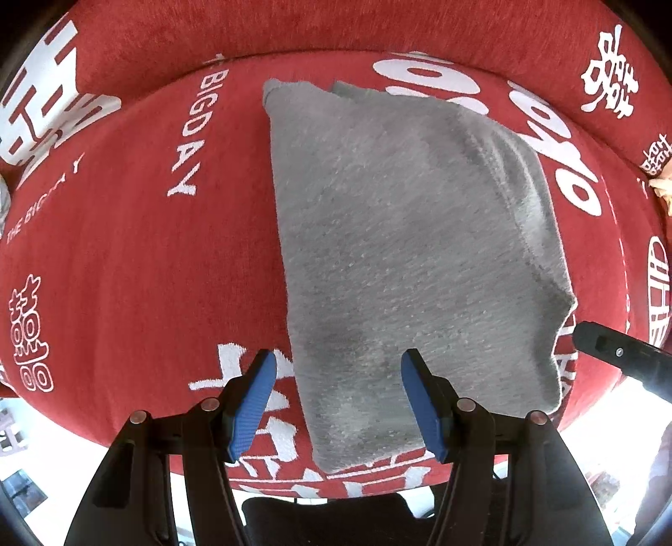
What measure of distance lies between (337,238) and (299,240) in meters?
0.020

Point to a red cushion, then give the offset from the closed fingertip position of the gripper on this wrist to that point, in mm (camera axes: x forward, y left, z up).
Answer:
(125, 261), offset (56, 203, 59)

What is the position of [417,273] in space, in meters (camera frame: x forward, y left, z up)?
(0.137, -0.043, 0.007)

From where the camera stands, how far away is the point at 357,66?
0.217m

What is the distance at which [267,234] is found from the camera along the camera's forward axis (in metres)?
0.186

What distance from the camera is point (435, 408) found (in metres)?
0.074

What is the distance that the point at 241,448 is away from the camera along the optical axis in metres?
0.069

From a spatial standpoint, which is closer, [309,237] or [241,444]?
[241,444]

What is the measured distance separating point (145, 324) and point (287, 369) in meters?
0.136

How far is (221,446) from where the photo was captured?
2.39 inches

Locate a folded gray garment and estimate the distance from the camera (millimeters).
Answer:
(402, 252), 136 millimeters

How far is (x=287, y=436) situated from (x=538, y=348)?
20.8 centimetres

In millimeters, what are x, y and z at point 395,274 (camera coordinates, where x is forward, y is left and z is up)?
(135, -30, 6)

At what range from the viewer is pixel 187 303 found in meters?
0.181

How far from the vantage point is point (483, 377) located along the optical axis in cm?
14.6

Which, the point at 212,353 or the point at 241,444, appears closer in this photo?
the point at 241,444

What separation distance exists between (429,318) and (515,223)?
0.330 ft

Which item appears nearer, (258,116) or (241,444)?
(241,444)

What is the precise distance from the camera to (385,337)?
0.437 feet
